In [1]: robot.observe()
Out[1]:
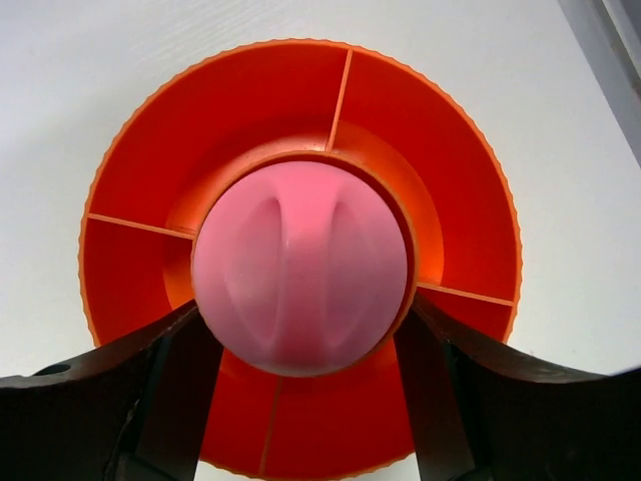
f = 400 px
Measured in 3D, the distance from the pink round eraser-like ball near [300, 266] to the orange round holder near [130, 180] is 9.1 centimeters.
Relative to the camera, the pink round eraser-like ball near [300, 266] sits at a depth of 8.6 centimeters.
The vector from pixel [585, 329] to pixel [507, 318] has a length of 13.2 centimeters.
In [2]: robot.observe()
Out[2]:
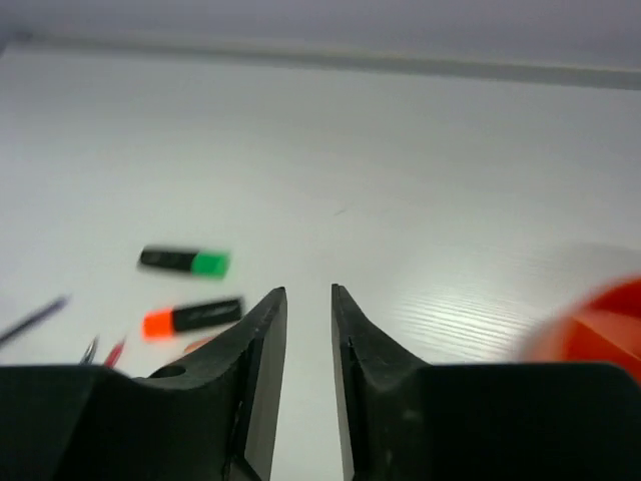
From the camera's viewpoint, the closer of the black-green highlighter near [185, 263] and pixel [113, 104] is the black-green highlighter near [185, 263].
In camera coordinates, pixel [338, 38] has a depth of 50.8 centimeters.
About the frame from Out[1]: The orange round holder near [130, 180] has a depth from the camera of 14.3 centimeters.
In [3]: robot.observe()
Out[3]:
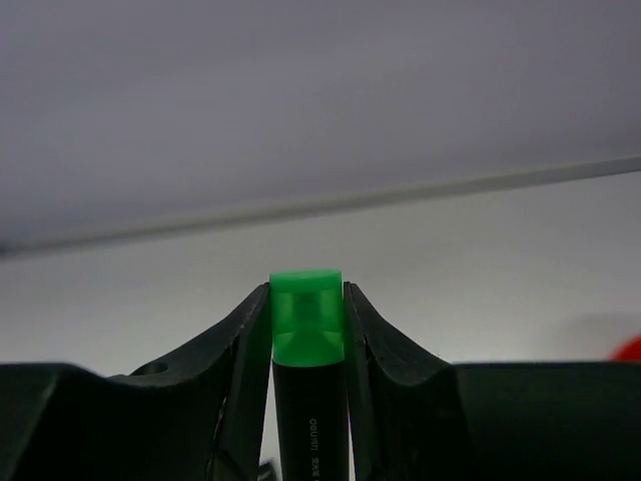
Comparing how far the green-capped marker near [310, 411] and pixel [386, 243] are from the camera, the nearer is the green-capped marker near [310, 411].
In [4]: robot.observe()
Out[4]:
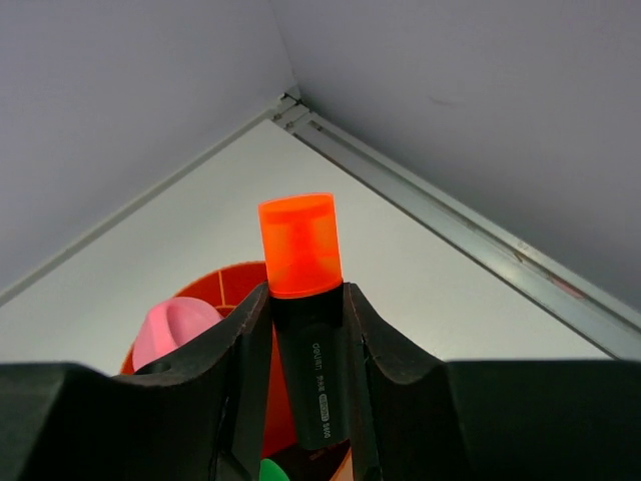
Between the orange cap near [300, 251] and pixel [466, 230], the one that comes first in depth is the orange cap near [300, 251].
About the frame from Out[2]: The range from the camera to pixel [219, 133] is 48.8 centimeters.
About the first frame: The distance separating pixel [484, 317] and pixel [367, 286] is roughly 7.5 centimeters.
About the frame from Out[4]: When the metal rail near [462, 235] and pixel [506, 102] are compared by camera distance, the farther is the metal rail near [462, 235].
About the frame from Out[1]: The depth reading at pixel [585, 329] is 23.2 centimeters.
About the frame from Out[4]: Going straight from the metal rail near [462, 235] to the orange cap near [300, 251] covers 25.2 centimeters.
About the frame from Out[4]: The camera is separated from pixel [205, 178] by 46.5 centimeters.
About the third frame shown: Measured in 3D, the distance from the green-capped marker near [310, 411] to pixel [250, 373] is 5.2 centimeters.
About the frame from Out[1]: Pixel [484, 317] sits 14.6 centimeters from the camera.
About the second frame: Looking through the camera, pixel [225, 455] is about 6.8 centimeters away.
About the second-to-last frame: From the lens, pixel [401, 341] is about 9.2 centimeters away.
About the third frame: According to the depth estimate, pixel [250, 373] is 9.2 centimeters from the camera.
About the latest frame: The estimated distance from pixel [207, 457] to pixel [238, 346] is 2.8 centimeters.
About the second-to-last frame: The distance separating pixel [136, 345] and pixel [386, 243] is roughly 33.9 centimeters.
